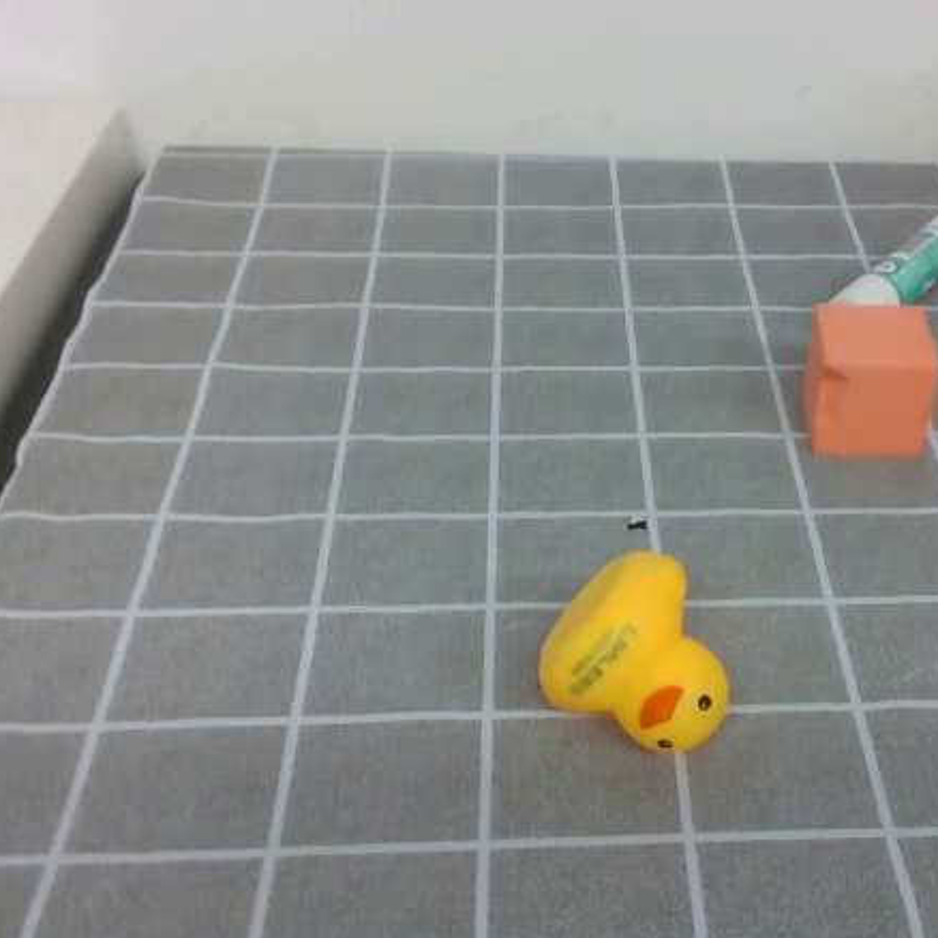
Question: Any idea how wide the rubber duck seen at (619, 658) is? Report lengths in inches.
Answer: 1.8 inches

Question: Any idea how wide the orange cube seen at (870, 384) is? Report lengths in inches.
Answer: 1.7 inches

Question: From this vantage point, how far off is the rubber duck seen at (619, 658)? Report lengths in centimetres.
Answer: 32.6 centimetres

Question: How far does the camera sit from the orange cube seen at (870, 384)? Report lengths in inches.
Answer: 16.3 inches

